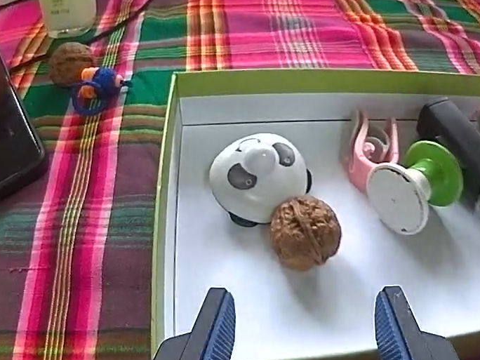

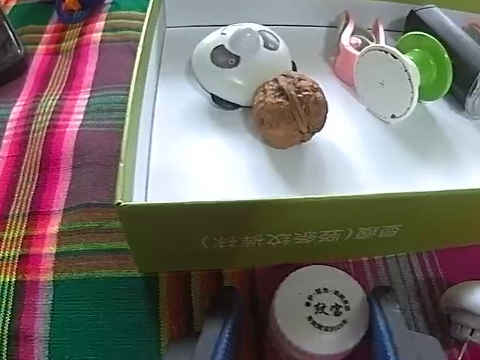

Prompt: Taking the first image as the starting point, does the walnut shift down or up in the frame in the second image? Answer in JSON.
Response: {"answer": "up"}

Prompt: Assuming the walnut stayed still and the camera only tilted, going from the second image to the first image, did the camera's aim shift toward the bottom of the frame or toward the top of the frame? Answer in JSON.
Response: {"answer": "toward the top of the frame"}

